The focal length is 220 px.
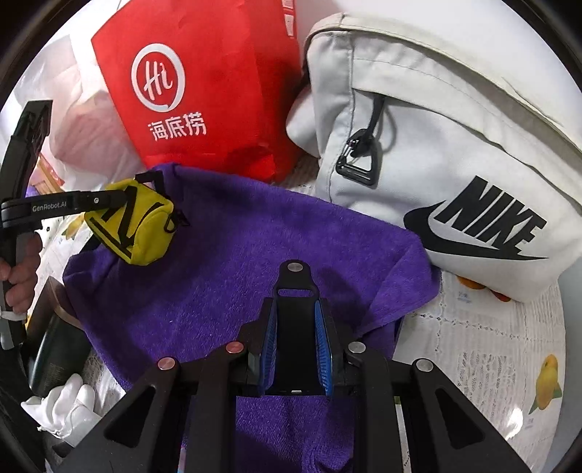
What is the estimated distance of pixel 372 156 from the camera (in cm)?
13.7

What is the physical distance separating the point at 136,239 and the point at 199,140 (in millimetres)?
124

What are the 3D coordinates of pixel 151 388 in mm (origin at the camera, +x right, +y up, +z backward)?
(-45, -44, -49)

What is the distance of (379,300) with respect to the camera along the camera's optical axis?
13.9 cm

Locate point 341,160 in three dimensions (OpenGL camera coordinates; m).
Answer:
(0.033, 0.064, -0.153)

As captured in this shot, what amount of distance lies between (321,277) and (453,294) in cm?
12.1

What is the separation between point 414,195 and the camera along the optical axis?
0.132 m

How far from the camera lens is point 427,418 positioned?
4.0 cm

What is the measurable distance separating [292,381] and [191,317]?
11.2 cm

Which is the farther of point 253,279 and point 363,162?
point 253,279

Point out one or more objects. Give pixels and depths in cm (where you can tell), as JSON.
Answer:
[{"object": "white Nike bag", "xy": [454, 164], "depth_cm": 10.5}, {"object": "fruit-print lace tablecloth", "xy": [490, 345]}, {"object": "pouch", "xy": [138, 229], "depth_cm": 16.0}]

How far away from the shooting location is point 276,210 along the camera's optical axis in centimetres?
20.3

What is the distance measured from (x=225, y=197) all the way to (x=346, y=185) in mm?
128

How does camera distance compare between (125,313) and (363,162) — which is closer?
(363,162)

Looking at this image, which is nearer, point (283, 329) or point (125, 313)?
point (283, 329)

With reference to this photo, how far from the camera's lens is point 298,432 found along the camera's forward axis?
0.111m

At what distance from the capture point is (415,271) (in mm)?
140

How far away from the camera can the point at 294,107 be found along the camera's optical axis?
0.603 ft
